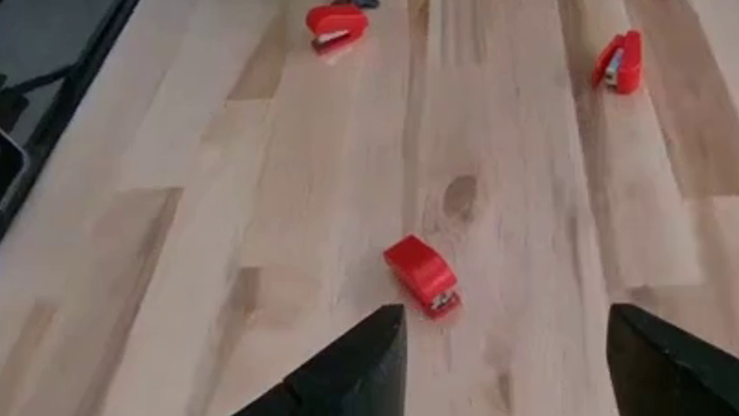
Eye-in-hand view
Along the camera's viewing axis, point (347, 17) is 0.401 meters out.
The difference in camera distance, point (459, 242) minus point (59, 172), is -0.092 meters.
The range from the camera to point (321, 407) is 0.069 meters.
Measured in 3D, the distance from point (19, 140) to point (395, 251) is 0.241 meters.
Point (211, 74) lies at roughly 0.416 meters from the camera.
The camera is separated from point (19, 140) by 0.375 meters.
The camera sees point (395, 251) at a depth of 0.273 meters.
